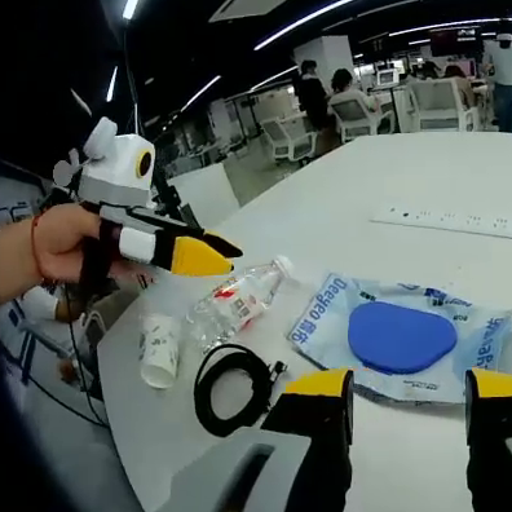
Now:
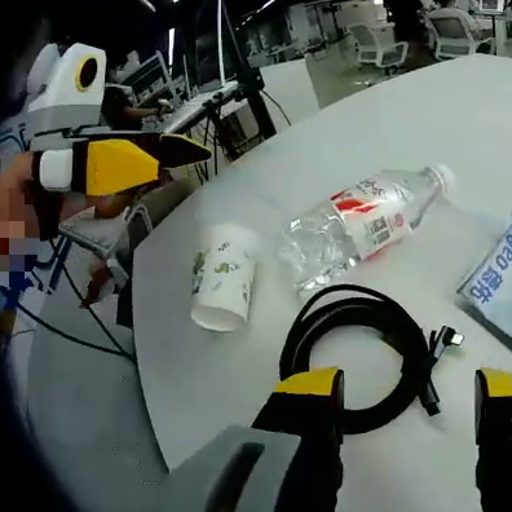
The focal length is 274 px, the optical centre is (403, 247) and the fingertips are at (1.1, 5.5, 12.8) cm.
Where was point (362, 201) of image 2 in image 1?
[227, 290]
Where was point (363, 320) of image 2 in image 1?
[236, 365]
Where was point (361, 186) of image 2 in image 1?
[229, 280]
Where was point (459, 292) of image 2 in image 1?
[288, 339]
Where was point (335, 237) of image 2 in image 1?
[214, 315]
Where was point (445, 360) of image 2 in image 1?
[282, 383]
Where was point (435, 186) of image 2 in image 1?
[278, 273]
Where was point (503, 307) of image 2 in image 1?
[316, 344]
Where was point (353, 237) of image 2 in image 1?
[225, 313]
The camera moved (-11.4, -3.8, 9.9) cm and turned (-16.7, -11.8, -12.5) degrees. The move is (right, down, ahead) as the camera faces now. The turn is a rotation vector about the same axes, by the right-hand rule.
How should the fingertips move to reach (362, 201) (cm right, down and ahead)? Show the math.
Same point in image 1: (227, 290)
Lens distortion: too large to triangulate
Depth ≈ 20.9 cm
Right of the camera = (x - centre x) · depth / focal length = (362 - 403) · 20.9 / 274 = -3.1 cm
Down from the camera = (y - centre y) · depth / focal length = (201 - 247) · 20.9 / 274 = -3.5 cm
Offset = (right, down, depth) - fingertips = (-3.1, -3.5, 20.9) - (1.1, 5.5, 12.8) = (-4.2, -9.0, 8.1) cm
Between the fingers? no
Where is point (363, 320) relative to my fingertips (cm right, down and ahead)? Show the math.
Same point in image 1: (236, 365)
Lens distortion: too large to triangulate
Depth ≈ 19.3 cm
Right of the camera ≈ -2.8 cm
Down from the camera ≈ 5.3 cm
Offset = (right, down, depth) - fingertips = (-2.8, 5.3, 19.3) - (1.1, 5.5, 12.8) = (-3.9, -0.2, 6.5) cm
Between the fingers? no
